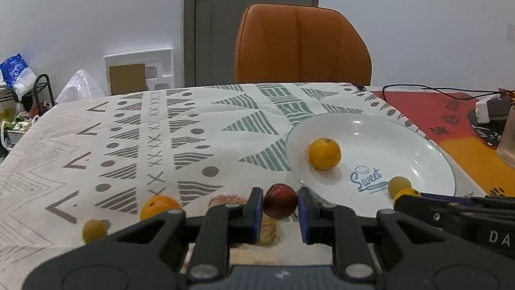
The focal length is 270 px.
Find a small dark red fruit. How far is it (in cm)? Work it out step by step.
Pixel: (281, 200)
Edges: (280, 183), (280, 219)
Span in the image = 219 - 183 = 36 px
Real span ≈ 1.9 cm
Depth = focal length · real span / span in the image = 270 · 1.9 / 36 = 14.2 cm
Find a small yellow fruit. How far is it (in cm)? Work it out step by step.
Pixel: (324, 154)
Edges: (308, 154), (341, 154)
Span in the image = 341 - 308 = 33 px
Real span ≈ 3.8 cm
Depth = focal length · real span / span in the image = 270 · 3.8 / 33 = 31.1 cm
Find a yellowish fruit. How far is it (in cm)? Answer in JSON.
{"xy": [95, 228], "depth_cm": 17.7}
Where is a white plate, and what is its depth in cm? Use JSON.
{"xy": [380, 149], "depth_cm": 34.8}
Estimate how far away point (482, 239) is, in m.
0.096
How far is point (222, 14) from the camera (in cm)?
150.9
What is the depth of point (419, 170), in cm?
30.5
